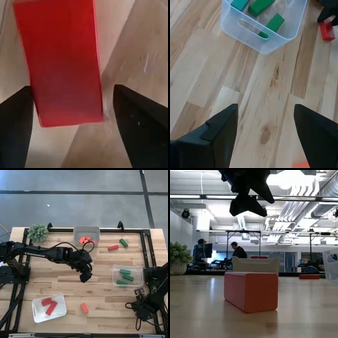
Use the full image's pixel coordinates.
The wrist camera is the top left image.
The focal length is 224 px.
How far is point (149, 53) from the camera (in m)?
0.11
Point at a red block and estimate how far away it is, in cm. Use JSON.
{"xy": [59, 55], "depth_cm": 9.4}
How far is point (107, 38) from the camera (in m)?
0.11
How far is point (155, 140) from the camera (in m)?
0.07
